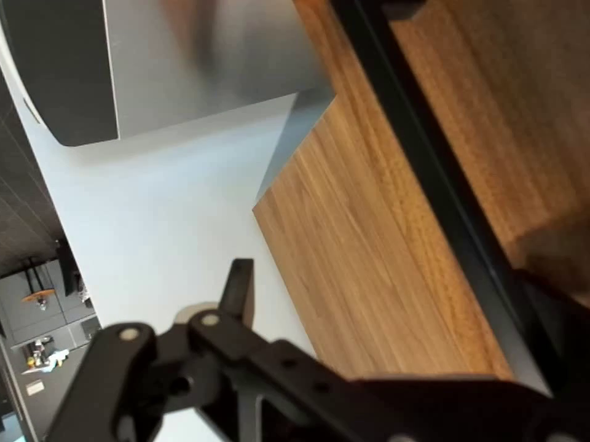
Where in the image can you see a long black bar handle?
(439, 166)

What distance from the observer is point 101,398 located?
0.085 meters

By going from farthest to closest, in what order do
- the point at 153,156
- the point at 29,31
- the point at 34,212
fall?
the point at 34,212 > the point at 153,156 > the point at 29,31

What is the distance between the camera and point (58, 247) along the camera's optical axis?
5340 mm

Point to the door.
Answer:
(575, 135)

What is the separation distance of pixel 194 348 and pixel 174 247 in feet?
2.331

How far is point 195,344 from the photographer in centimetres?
10.9

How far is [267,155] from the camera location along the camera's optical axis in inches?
35.20

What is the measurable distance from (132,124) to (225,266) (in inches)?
11.44

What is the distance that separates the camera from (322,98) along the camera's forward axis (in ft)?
3.160

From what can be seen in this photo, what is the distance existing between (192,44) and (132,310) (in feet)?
1.448

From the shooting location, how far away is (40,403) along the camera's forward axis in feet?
17.635

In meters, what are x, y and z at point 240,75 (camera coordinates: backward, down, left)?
(-0.670, -0.217, 0.081)

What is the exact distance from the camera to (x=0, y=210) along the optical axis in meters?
3.813

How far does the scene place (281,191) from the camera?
671mm

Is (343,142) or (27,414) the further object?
(27,414)

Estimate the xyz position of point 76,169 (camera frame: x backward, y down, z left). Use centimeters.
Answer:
(-78.9, -9.0, 38.5)

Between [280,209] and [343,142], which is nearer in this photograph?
[343,142]

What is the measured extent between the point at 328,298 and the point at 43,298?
5.809 metres
